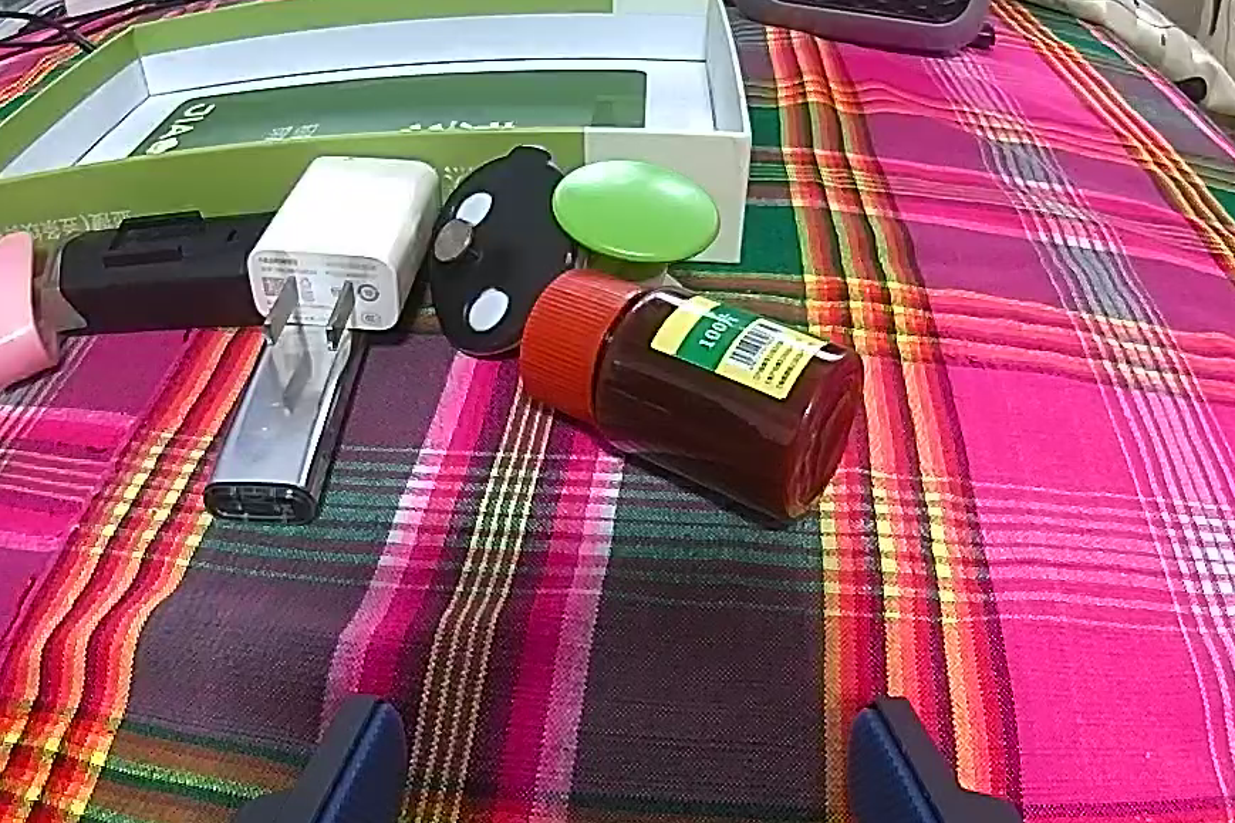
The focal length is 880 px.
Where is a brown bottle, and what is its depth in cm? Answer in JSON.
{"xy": [692, 384], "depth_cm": 13.8}
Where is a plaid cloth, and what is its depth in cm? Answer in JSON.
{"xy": [1166, 532], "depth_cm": 15.0}
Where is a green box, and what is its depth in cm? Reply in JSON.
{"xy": [211, 108], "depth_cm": 28.8}
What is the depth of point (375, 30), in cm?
29.4
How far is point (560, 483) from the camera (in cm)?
15.9
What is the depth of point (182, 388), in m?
0.179
